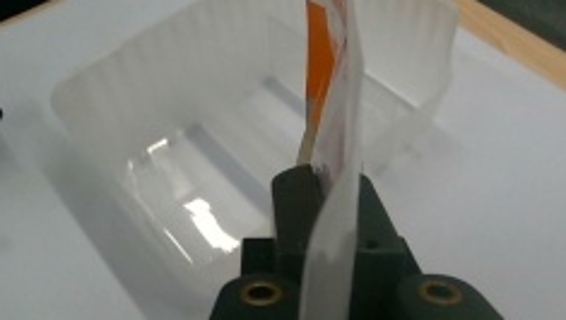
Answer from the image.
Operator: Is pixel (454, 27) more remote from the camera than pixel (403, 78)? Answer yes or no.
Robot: No.
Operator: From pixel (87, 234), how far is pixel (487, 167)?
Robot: 11.0 inches.
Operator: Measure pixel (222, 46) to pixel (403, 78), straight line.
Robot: 5.4 inches.
